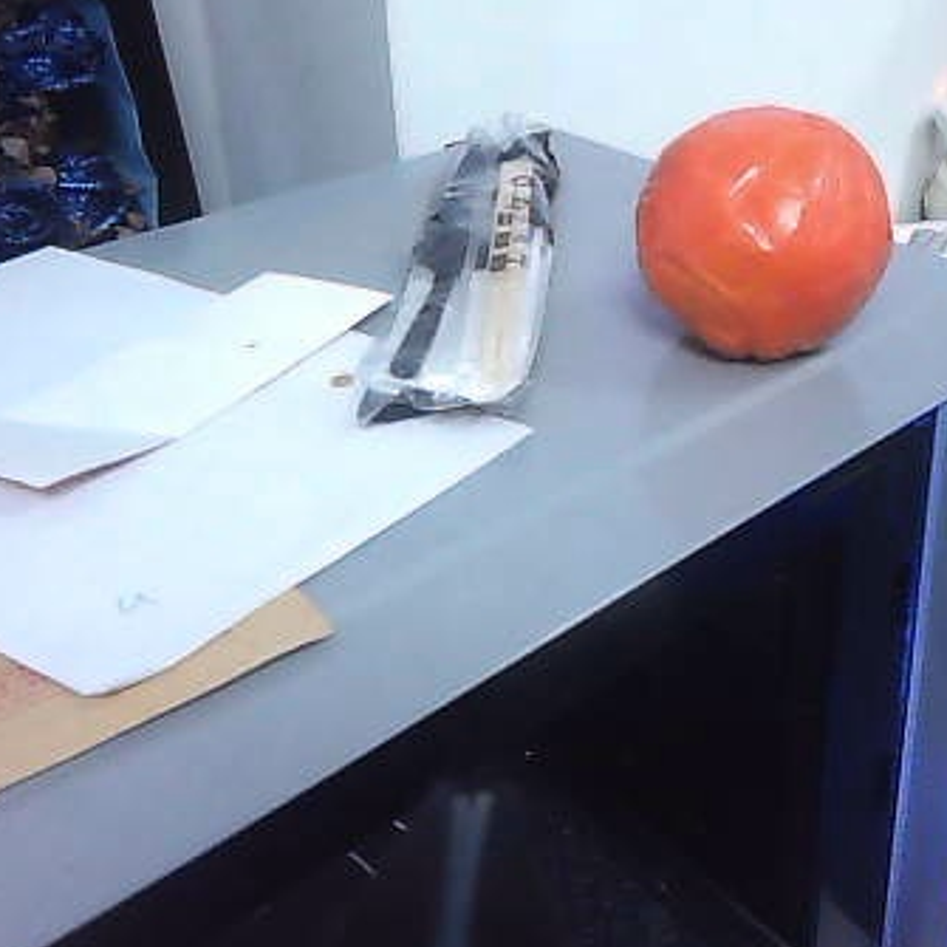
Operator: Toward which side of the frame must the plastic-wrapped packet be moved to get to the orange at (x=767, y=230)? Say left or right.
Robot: Right.
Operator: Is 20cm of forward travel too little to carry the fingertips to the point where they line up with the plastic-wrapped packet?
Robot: Yes.
